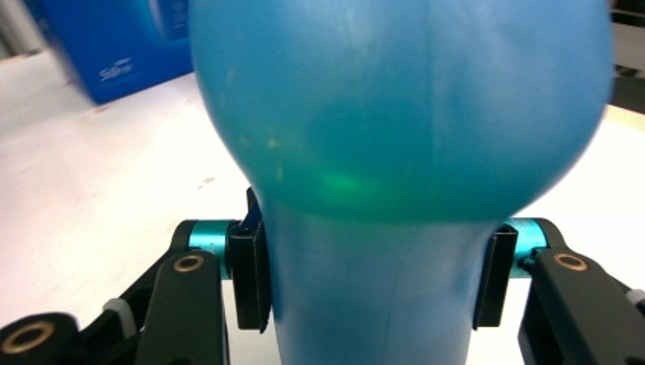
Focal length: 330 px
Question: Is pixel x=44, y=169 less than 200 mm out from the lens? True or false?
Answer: false

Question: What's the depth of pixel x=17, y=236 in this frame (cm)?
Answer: 23.5 cm

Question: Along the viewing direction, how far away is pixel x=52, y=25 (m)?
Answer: 0.306 m

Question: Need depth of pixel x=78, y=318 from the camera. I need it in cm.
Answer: 19.1 cm

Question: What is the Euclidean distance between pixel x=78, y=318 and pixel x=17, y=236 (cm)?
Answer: 9.7 cm

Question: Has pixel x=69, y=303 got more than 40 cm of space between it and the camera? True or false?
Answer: false

